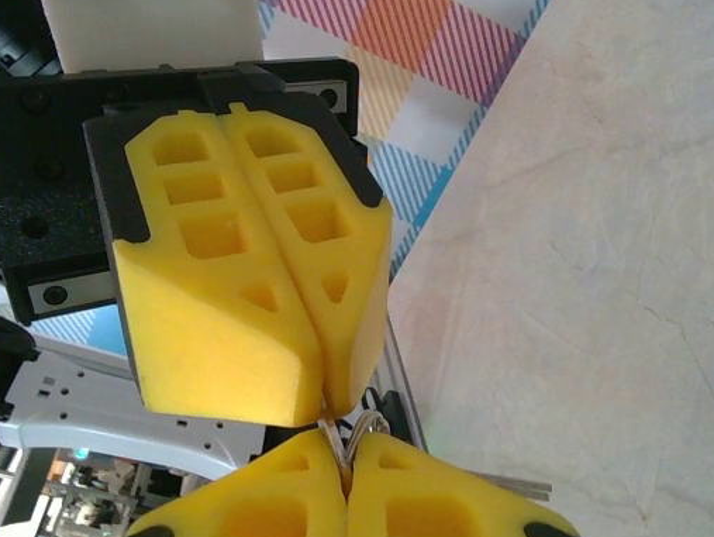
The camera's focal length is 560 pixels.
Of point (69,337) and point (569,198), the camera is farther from point (69,337).
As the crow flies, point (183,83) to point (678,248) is 30 cm.
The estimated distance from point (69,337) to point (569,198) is 67 cm.
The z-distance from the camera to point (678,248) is 32 cm.
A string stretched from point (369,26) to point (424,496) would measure 62 cm.
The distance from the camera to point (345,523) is 6 cm.
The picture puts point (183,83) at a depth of 13 cm.
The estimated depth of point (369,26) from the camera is 61 cm.
